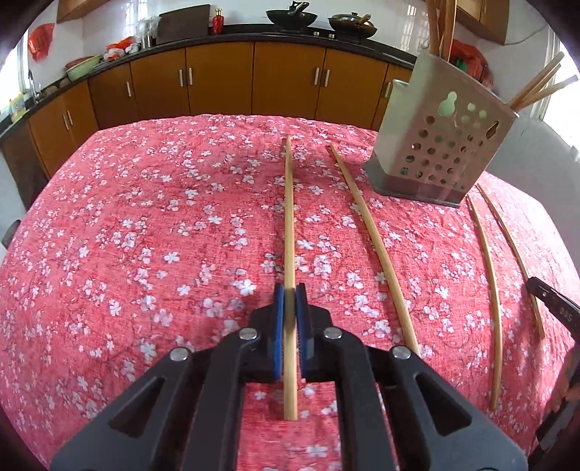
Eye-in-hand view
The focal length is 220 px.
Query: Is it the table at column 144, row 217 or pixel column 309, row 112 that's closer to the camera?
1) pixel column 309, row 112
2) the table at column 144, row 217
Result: 2) the table at column 144, row 217
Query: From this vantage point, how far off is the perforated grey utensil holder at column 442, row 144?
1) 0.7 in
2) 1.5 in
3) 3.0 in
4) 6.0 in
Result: 4) 6.0 in
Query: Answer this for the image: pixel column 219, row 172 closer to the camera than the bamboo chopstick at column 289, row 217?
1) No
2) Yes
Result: 1) No
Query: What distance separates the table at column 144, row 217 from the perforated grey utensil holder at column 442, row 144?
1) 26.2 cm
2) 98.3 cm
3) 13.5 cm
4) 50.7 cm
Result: 1) 26.2 cm
